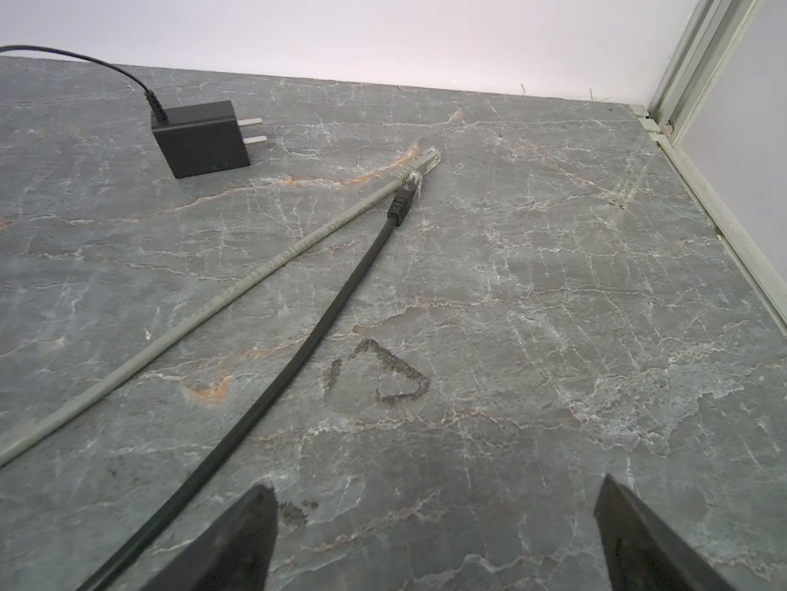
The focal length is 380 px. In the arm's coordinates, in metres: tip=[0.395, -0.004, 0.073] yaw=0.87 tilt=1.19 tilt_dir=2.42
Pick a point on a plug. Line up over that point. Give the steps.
Plug: at (198, 132)
Spot straight below the gripper: (425, 551)
Gap right in the picture ≈ -0.149 m
Gap up in the picture ≈ 0.209 m
Picture right, in the arm's axes = (cos(yaw), sin(yaw)) = (cos(0.87), sin(0.87)) = (0.645, 0.764)
Picture up, in the arm's axes = (-sin(yaw), cos(yaw)) = (-0.764, 0.645)
Move = gap right × picture right + gap up × picture up = -0.149 × (0.645, 0.764) + 0.209 × (-0.764, 0.645) = (-0.256, 0.021) m
New position = tip + move = (0.395, -0.004) + (-0.256, 0.021) = (0.139, 0.017) m
Distance to move = √((-0.256)² + 0.021²) = 0.257 m
Lined up to begin with (within 0.02 m)? 0.257 ≥ 0.02, so no
